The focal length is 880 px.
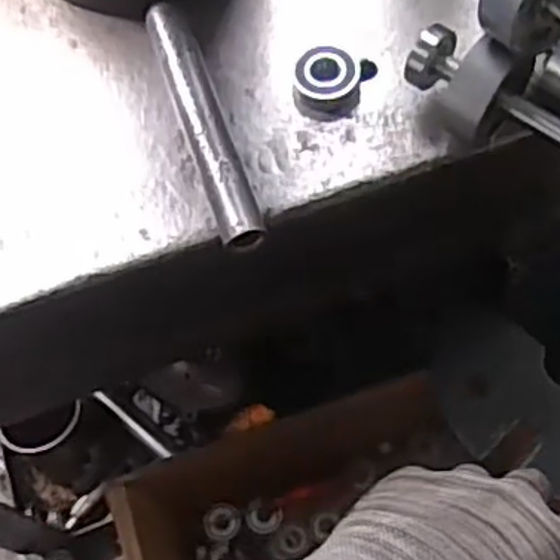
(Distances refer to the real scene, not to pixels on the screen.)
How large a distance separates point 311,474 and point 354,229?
33.4cm

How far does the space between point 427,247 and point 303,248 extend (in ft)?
0.24

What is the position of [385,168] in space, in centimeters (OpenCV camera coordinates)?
(5.2, -5.5, 42.8)

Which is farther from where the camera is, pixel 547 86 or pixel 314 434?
pixel 314 434

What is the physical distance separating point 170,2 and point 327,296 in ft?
0.61

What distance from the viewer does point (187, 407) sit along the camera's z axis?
792mm

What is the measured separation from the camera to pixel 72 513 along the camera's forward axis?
796 millimetres

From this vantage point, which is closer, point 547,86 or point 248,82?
point 547,86

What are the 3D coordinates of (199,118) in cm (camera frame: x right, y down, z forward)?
(-3.8, -7.8, 43.0)

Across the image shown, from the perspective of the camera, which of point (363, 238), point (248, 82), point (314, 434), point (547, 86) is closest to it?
point (547, 86)

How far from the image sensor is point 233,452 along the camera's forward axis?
0.77 meters

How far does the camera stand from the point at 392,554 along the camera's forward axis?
31.5 centimetres

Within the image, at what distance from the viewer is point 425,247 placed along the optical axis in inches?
20.34

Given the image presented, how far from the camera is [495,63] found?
15.11 inches

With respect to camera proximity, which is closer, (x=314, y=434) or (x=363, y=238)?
(x=363, y=238)

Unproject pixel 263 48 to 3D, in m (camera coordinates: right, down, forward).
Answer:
(-0.008, -0.122, 0.466)

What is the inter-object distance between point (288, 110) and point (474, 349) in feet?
0.85

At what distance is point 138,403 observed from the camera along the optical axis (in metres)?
0.83

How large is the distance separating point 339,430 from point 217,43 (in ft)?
1.34

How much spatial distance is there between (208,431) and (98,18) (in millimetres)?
420

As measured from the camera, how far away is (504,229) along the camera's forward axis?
0.51 metres

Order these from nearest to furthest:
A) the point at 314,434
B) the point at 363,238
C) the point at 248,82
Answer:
the point at 248,82 → the point at 363,238 → the point at 314,434
